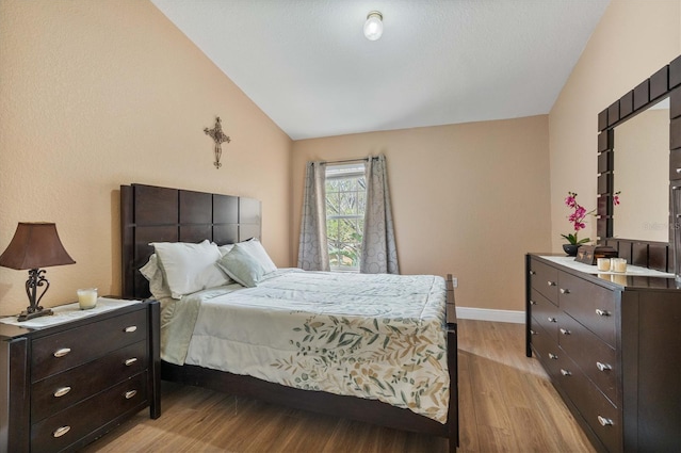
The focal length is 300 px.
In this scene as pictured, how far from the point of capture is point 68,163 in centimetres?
182

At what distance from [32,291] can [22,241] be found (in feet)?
0.87

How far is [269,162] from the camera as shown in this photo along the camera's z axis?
3.91 meters

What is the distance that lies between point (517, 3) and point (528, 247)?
2517mm

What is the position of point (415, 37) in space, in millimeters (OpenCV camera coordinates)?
(625, -1582, 2477)

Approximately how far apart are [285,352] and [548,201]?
3.44 metres

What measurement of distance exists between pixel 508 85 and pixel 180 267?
3490 millimetres

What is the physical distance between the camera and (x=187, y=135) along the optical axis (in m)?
2.67

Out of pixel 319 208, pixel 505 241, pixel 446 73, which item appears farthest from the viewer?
pixel 319 208

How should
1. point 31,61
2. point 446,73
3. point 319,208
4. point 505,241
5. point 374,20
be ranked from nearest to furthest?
point 31,61 < point 374,20 < point 446,73 < point 505,241 < point 319,208

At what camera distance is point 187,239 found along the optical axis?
2.60 metres

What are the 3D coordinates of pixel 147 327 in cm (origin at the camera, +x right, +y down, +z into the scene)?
(-118, 62, 180)

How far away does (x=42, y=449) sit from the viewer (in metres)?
1.30

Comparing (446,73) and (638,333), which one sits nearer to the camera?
(638,333)

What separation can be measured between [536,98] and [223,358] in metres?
3.86

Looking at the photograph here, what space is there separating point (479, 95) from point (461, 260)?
194 cm

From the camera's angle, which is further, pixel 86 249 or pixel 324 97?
pixel 324 97

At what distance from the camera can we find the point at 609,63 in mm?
2174

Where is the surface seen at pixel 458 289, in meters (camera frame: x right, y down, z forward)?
(1.51, 0.80, 3.79)

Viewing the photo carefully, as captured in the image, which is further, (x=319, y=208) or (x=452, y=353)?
(x=319, y=208)

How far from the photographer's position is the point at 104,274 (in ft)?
6.67

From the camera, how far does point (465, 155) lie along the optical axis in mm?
3744

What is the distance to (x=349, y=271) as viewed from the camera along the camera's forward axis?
4.28m
